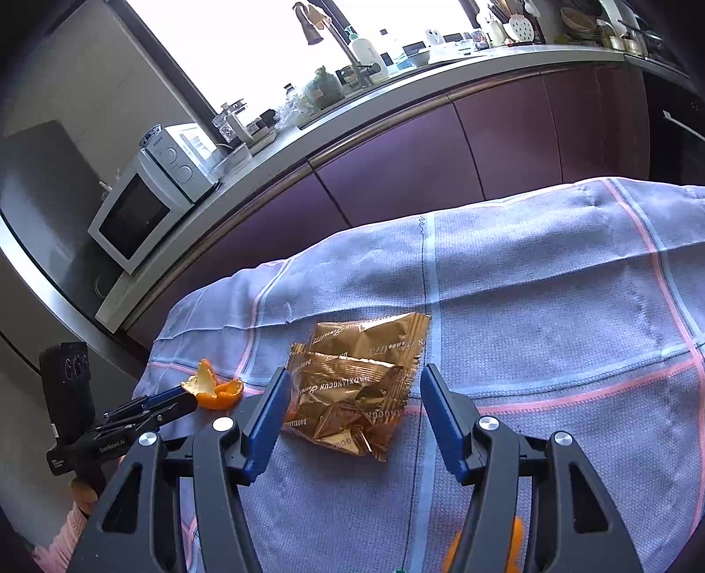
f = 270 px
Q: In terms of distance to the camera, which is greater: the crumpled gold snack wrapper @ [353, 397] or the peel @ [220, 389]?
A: the peel
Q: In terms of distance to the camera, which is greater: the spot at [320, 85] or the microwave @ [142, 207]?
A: the spot at [320, 85]
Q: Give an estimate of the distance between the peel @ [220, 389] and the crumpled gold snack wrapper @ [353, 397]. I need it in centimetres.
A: Around 14.0cm.
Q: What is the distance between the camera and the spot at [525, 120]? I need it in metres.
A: Close to 0.475m.
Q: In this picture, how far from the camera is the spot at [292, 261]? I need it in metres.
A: The depth is 0.291m.
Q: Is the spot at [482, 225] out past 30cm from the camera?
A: no
